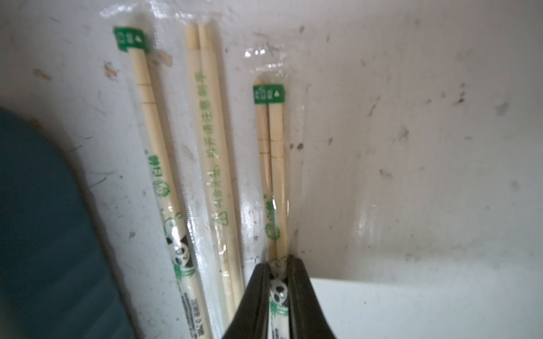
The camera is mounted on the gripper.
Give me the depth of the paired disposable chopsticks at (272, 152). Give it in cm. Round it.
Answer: approx. 8 cm
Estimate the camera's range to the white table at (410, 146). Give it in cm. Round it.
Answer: approx. 7 cm
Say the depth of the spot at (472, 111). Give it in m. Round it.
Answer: approx. 0.07 m
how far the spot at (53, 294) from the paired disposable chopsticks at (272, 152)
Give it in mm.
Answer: approx. 108 mm
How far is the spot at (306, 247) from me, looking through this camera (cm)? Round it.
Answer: approx. 9 cm
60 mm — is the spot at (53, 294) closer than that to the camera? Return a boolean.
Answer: false
